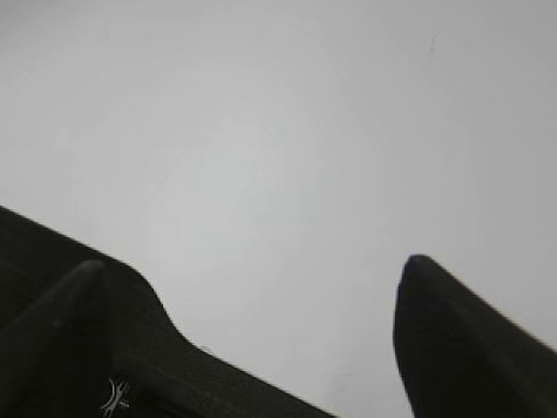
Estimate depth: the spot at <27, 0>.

38.9 cm

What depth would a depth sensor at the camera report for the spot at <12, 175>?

34.6 cm

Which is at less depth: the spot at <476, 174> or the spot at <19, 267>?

the spot at <476, 174>

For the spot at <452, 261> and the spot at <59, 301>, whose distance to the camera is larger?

the spot at <452, 261>

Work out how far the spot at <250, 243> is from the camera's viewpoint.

33.0 cm

